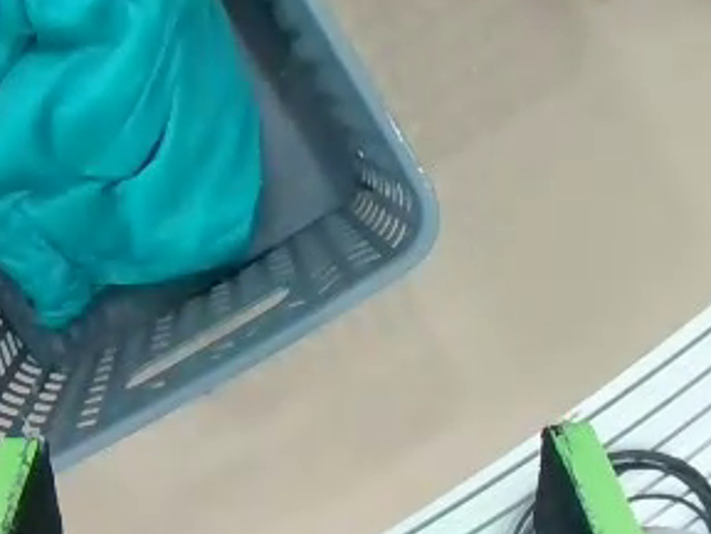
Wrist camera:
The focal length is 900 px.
Order the spot at pixel column 406, row 203 and the spot at pixel column 490, row 90 by distance to the camera: which is closest?
Answer:
the spot at pixel column 406, row 203
Straight-line distance, the spot at pixel column 374, row 55 to the spot at pixel column 216, row 302?
Answer:
about 14.9 centimetres
What's the depth of the spot at pixel column 374, row 55 in this frame?
Answer:
about 44.9 centimetres
camera to the spot at pixel column 685, row 139 distance pls
Answer:
about 48.2 centimetres
Report the depth value at the spot at pixel column 216, row 302.
Answer:
about 42.6 centimetres
Under 90 centimetres from the camera, the spot at pixel column 240, row 92? (Y/N)
Answer:
Y
